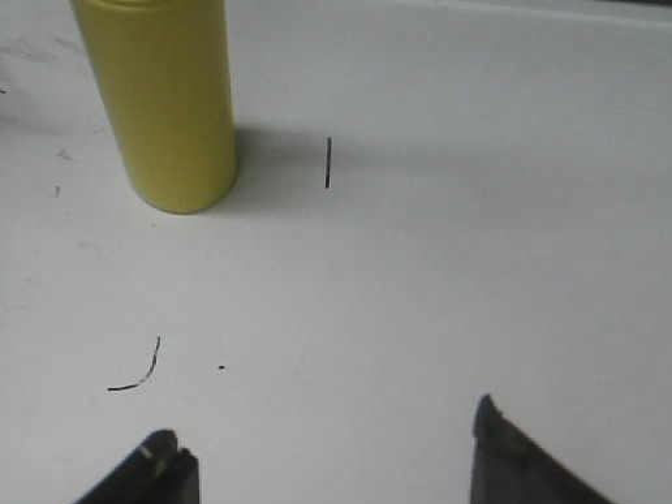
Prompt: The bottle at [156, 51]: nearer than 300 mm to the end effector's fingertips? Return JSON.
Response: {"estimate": true}

